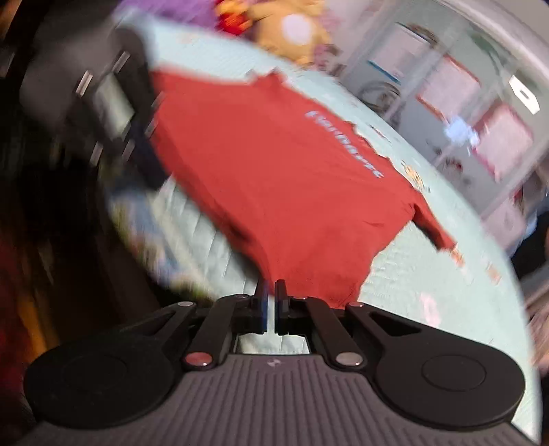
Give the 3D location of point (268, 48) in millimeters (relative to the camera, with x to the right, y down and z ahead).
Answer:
(-39, -975, 1178)

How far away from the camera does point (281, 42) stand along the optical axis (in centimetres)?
116.6

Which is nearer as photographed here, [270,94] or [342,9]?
[270,94]

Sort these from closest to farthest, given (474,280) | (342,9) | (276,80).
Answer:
(474,280), (276,80), (342,9)

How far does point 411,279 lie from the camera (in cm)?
30.2

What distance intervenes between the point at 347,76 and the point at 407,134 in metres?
0.91

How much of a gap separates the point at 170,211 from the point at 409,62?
2.72 meters

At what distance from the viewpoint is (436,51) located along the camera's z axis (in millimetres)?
1673

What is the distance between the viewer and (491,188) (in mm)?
1682

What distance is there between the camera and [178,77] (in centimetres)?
36.6

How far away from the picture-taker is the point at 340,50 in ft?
6.72

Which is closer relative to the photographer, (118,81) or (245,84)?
(118,81)

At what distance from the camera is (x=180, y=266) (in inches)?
6.46

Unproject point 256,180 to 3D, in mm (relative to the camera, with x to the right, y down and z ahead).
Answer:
(-19, -45, 265)

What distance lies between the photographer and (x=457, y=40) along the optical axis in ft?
4.85

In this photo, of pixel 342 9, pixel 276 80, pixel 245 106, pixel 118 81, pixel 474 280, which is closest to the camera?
pixel 118 81

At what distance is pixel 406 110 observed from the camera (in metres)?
2.08

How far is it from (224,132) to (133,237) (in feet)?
0.61

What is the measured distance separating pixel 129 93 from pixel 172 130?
0.321 ft

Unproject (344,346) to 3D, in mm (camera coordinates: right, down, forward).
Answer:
(18, 33, 61)

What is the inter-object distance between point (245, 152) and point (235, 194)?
8.5 centimetres

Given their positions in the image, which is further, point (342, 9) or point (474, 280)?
point (342, 9)

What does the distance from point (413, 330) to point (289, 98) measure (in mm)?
627
